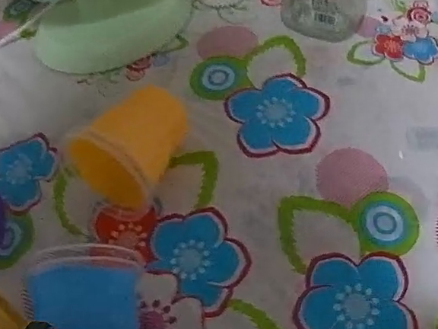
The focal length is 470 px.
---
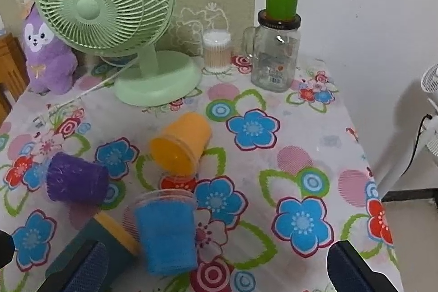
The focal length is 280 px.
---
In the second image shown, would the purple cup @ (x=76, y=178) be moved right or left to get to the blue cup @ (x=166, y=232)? right
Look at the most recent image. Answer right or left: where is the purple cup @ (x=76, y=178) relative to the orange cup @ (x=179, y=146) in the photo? left
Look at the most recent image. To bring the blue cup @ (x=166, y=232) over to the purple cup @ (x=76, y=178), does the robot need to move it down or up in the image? up
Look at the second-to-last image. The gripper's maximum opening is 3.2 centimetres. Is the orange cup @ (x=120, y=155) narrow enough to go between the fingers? no
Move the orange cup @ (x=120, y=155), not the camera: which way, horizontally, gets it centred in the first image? right
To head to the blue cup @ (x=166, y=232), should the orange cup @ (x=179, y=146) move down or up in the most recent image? down
